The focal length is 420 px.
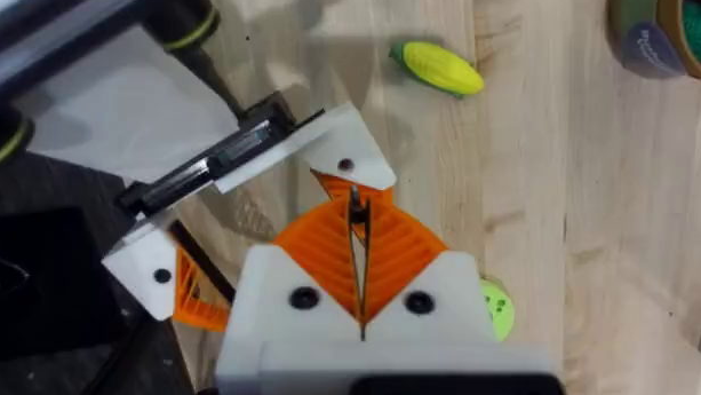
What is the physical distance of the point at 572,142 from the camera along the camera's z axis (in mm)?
429

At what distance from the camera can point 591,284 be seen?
1.598 feet

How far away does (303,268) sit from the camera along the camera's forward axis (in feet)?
0.516

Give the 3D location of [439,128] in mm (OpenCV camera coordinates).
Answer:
(89, -69, 416)

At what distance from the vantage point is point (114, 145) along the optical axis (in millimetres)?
167

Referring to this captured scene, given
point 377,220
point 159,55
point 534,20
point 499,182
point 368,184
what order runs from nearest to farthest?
point 159,55, point 377,220, point 368,184, point 534,20, point 499,182

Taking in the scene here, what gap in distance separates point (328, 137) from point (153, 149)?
0.293 feet

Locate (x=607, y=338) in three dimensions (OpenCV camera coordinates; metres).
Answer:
(0.317, 0.173, 0.514)

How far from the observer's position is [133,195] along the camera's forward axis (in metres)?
0.222

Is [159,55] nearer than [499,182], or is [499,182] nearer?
[159,55]

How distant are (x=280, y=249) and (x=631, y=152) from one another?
0.430 meters

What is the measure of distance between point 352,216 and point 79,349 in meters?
1.702

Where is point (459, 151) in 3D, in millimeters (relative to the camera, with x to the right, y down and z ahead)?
(111, -47, 425)

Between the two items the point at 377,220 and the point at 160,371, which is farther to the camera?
the point at 160,371

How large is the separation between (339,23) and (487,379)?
349 millimetres

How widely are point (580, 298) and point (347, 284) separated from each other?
44.4 centimetres

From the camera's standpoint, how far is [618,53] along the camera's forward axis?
40.3 centimetres

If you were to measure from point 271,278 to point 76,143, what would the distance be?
8.8 cm

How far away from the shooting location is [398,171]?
428mm

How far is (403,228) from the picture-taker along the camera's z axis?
17.3 centimetres

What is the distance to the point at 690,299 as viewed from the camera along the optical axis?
1.649 ft

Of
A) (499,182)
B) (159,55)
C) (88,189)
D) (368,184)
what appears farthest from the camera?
(88,189)

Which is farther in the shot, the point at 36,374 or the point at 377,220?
the point at 36,374
